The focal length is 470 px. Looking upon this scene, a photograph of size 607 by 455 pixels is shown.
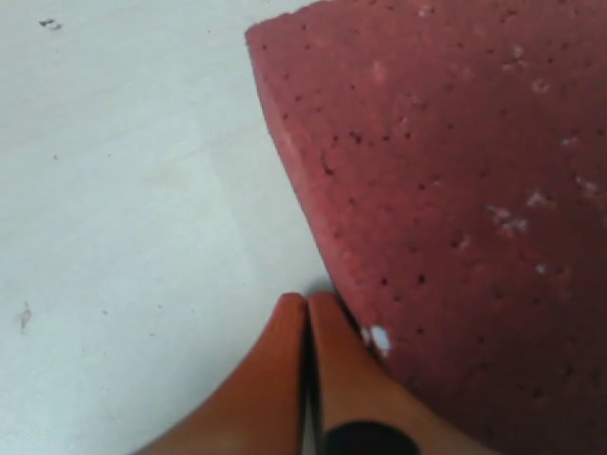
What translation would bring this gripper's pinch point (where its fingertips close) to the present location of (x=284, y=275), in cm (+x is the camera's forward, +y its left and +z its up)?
(1.1, 0.7, 1.3)

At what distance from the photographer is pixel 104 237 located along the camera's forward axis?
0.133m

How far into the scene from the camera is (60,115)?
143mm

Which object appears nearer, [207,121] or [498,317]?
[498,317]

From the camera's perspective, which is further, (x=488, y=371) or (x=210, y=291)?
(x=210, y=291)

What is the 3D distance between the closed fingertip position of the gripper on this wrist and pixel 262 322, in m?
0.015

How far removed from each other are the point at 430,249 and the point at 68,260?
99 millimetres

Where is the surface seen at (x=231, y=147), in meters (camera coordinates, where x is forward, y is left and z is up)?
(0.141, 0.021, 0.018)

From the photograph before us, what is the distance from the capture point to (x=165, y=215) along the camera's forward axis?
0.444 feet

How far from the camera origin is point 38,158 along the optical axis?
13.9cm

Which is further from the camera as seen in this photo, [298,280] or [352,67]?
[298,280]

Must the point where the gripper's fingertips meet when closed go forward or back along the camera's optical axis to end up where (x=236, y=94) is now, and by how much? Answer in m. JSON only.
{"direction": "forward", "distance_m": 0.026}

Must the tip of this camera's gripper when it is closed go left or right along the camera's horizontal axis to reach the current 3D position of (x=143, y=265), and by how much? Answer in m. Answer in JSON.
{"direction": "left", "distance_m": 0.046}

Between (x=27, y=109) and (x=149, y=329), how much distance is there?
7.8 centimetres

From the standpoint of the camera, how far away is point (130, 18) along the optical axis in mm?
152

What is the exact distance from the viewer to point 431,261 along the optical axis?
8.9 centimetres

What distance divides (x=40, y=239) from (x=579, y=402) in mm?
135

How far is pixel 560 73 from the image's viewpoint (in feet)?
0.326

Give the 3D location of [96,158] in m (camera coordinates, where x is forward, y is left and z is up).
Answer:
(0.139, 0.061, 0.014)

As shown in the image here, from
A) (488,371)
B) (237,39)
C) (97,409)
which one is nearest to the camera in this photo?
(488,371)

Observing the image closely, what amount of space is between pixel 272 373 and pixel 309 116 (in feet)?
0.170

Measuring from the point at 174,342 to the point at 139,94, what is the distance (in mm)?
75

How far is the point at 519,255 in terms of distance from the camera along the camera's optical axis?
8.9cm

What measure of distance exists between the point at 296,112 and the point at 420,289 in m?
0.044

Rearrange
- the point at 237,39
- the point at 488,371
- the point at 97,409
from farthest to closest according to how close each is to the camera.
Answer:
the point at 237,39
the point at 97,409
the point at 488,371

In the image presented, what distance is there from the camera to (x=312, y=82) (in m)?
0.101

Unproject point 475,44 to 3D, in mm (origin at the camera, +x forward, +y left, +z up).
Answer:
(102, -38, 35)
